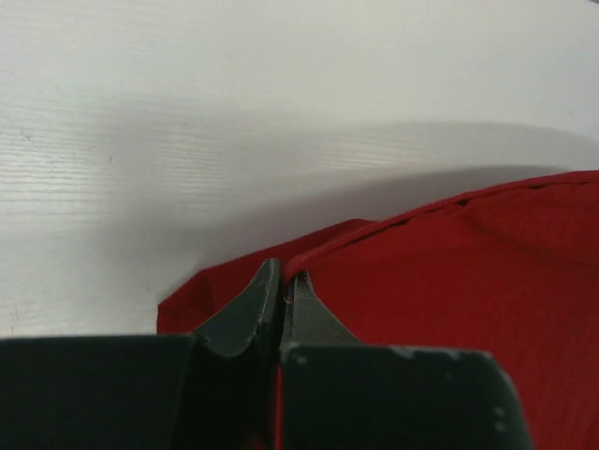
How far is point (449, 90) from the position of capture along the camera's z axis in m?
0.260

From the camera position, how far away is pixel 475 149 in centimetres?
27.9

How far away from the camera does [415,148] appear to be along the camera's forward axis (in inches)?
10.04

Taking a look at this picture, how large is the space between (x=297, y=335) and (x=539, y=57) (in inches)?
13.11

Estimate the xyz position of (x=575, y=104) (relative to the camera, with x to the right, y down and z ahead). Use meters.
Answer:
(0.245, -0.110, 0.321)

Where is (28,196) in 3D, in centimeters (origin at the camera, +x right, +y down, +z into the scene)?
(-12.4, -1.5, 16.8)

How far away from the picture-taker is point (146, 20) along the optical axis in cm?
17.7

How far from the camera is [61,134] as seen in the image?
0.169 meters

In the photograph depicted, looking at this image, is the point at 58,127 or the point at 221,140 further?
the point at 221,140

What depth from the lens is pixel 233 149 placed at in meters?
0.203

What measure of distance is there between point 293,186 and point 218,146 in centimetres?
5.0

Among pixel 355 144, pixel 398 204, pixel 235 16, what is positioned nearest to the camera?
pixel 235 16

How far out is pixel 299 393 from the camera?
1.20 inches

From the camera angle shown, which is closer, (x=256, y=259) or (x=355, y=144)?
(x=256, y=259)

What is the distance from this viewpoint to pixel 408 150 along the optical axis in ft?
0.830

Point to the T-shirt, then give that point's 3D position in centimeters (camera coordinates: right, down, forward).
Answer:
(449, 282), at (10.0, 3.5, 24.0)

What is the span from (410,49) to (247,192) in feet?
0.478

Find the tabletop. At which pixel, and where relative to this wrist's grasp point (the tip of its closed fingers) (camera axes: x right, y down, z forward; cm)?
(282, 94), offset (-0.4, -9.4, 6.1)

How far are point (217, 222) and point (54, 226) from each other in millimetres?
78
